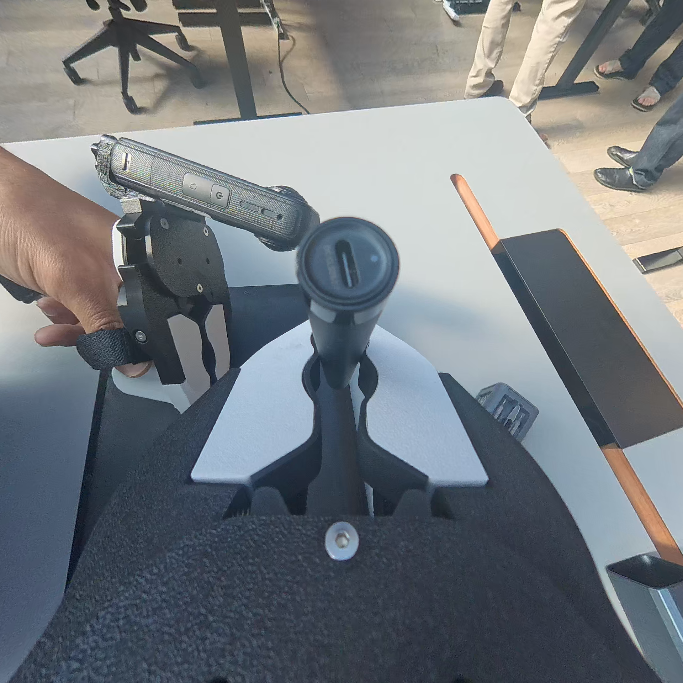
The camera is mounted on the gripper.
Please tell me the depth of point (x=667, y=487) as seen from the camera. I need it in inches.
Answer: 10.4 in.
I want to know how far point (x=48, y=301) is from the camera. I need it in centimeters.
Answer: 18.3 cm.
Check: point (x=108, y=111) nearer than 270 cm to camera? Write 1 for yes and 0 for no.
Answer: 1
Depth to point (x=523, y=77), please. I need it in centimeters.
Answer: 142.7 cm.
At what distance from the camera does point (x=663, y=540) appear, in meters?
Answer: 0.248 m.
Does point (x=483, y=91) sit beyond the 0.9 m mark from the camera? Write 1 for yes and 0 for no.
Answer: 1
